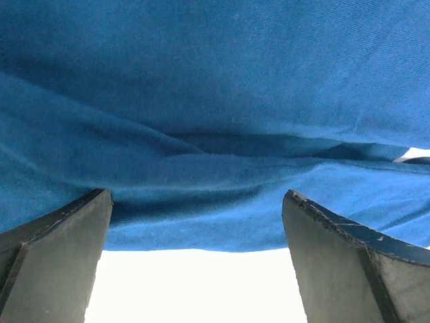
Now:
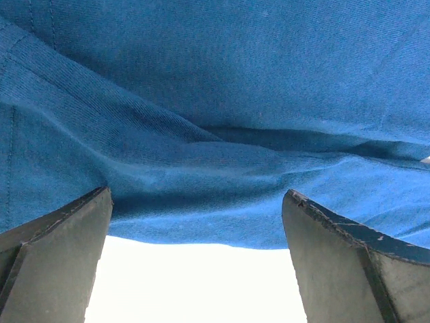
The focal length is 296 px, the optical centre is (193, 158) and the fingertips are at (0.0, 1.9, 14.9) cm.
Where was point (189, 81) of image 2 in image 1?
[157, 86]
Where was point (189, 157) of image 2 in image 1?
[157, 169]
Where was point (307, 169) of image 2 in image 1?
[282, 175]
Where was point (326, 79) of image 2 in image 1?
[301, 82]
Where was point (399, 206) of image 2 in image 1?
[373, 204]
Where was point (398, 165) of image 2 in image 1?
[372, 167]
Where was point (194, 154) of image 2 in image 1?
[162, 165]
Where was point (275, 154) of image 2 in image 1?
[249, 162]
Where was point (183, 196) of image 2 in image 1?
[154, 206]
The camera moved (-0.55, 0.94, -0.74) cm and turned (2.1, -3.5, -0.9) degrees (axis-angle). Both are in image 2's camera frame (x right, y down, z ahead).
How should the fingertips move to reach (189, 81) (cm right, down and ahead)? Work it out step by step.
Same point in image 1: (157, 86)
Lens distortion: small, but there's too little parallax to triangulate reliably
Estimated depth ≈ 13.5 cm
Right of the camera = (x − centre x) × depth / focal length = (189 − 193) × 13.5 / 296 = -0.2 cm
Down from the camera = (y − centre y) × depth / focal length = (81 − 158) × 13.5 / 296 = -3.5 cm
From the fingertips = (right, down, depth) − fingertips = (-0.2, -3.5, 13.5) − (0.0, 1.9, 14.9) = (-0.2, -5.4, -1.4) cm
Would closing now pinch that exact spot? no
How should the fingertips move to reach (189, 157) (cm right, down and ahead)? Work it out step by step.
Same point in image 1: (157, 169)
Lens distortion: small
Corrected for the turn = (157, 169) rotated by (-2.1, 3.5, 0.9) degrees = (175, 179)
Parallax in y = 179 − 157 = 22 px
Pixels from centre = 179 − 158 = 21 px
Depth = (focal length × move down − pixels from centre × move ahead) / parallax = (296 × 0.94 − 21 × (-0.74)) / 22 = (278.24 − (-15.54)) / 22 = 293.78 / 22 = 13.4 cm
Right of the camera = (x − centre x) × depth / focal length = (189 − 193) × 13.4 / 296 = -0.2 cm
Down from the camera = (y − centre y) × depth / focal length = (157 − 158) × 13.4 / 296 = 0.0 cm
From the fingertips = (right, down, depth) − fingertips = (-0.2, 0.0, 13.4) − (0.0, 1.9, 14.9) = (-0.2, -1.9, -1.5) cm
Would closing now pinch that exact spot? no
